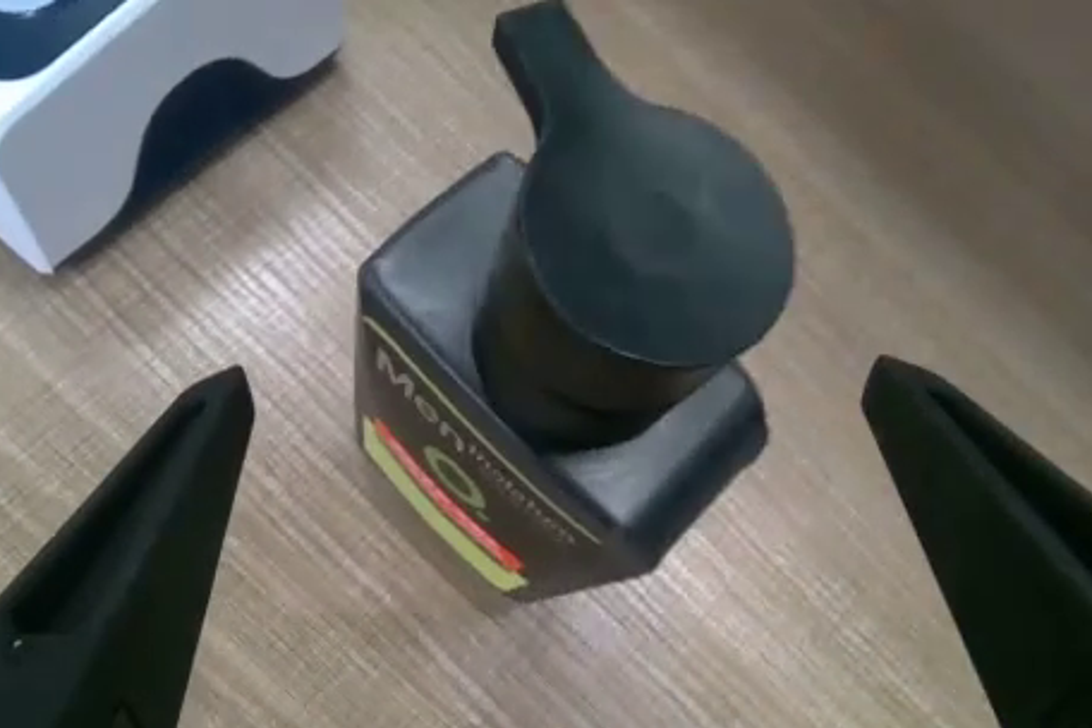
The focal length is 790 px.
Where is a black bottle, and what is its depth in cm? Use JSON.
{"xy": [573, 290], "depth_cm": 8.5}
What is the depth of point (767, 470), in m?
0.237
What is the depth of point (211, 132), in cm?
21.6
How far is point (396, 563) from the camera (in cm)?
21.0
